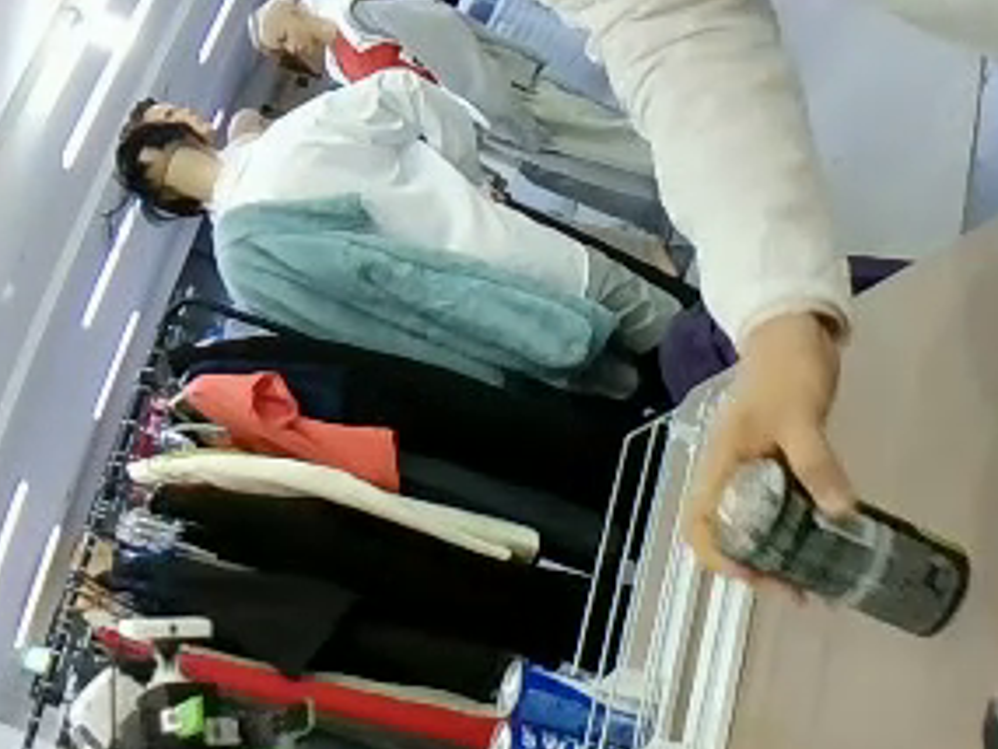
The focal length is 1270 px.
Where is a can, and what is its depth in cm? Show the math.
Location: (863, 561)
Endpoints: (820, 594), (860, 508)
Apparent size = √((860 - 820)² + (594 - 508)²) = 95 px
True size ≈ 5.2 cm
Distance from the camera = focal length · true size / apparent size = 1270 · 5.2 / 95 = 69.5 cm
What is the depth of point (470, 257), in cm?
207.8
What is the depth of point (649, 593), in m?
1.239
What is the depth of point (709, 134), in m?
0.740
